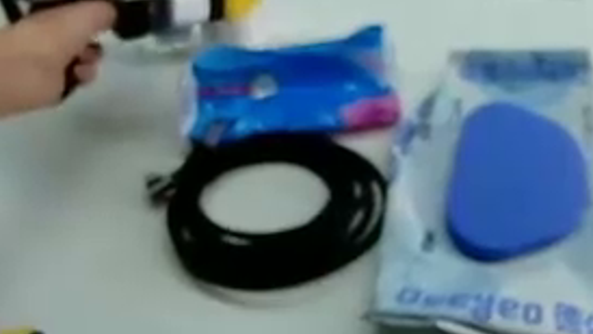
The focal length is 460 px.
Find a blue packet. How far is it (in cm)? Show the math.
Location: (321, 87)
Edge pixels: (189, 99), (387, 75)
Apparent size = √((387 − 189)² + (99 − 75)²) = 199 px
Real size ≈ 12.9 cm
Distance from the camera = focal length × real size ÷ apparent size = 460 × 12.9 ÷ 199 = 29.8 cm
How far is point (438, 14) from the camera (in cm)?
38.7
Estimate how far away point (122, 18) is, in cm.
27.8
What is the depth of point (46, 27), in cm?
23.9
